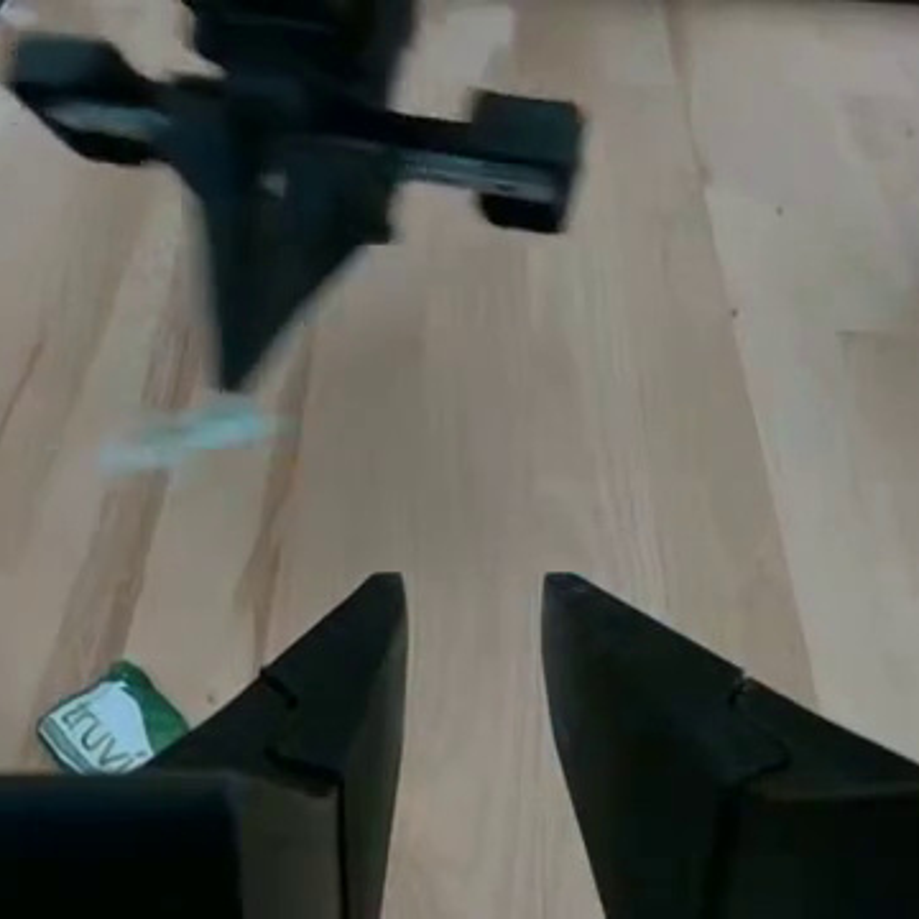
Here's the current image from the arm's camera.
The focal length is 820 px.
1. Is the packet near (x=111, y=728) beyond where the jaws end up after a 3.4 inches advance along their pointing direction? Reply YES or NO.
YES.
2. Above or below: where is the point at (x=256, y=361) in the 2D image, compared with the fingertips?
Above.
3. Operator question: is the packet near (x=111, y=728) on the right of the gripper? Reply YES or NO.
NO.
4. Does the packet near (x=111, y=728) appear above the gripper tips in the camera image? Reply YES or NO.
NO.
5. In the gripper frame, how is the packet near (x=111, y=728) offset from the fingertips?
3.9 inches to the left / 4.3 inches down / 4.4 inches forward.
